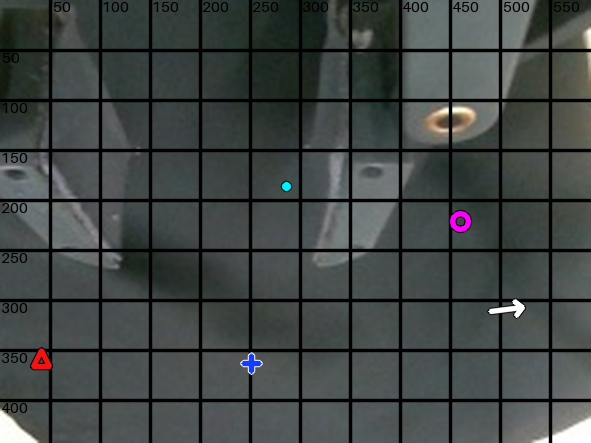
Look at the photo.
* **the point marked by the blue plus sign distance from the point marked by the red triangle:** 10.4 cm.
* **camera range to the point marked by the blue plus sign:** 24.6 cm.
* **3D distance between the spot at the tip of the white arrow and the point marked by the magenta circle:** 4.1 cm.
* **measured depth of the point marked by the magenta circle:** 19.3 cm.
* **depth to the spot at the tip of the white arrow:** 20.4 cm.
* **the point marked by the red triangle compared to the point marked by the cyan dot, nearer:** The point marked by the cyan dot.
